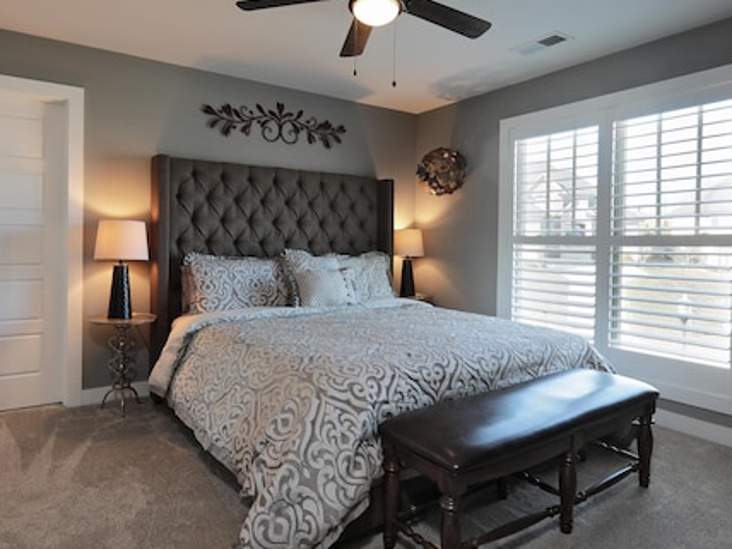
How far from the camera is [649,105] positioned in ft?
10.9

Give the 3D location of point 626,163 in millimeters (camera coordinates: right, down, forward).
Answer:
(1808, -781, 3483)

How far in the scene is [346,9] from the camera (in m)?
2.80

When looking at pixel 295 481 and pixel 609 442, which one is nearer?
pixel 295 481

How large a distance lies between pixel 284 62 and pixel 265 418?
8.82 feet

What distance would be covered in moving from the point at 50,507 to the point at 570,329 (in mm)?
3454

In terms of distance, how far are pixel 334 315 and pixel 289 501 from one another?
5.03 ft

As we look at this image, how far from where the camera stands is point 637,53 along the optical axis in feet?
11.1

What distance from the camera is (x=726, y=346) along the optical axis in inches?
122

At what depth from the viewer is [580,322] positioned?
3.82m

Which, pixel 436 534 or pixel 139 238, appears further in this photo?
pixel 139 238

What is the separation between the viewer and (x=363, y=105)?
472 centimetres

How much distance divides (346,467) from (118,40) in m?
3.13

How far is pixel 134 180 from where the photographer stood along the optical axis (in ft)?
11.8

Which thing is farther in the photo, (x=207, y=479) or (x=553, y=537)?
(x=207, y=479)

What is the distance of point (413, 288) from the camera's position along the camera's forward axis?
15.7 ft

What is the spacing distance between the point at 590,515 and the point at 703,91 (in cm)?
257

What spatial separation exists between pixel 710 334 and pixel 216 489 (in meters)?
2.98

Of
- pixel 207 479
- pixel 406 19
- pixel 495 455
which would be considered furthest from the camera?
pixel 406 19

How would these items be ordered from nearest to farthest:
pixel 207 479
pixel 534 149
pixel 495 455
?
pixel 495 455, pixel 207 479, pixel 534 149

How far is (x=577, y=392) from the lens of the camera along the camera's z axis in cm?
228

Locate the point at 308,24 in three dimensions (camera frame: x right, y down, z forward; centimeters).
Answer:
(-36, -156, 299)

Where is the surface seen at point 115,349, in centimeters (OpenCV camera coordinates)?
(-181, 54, 353)
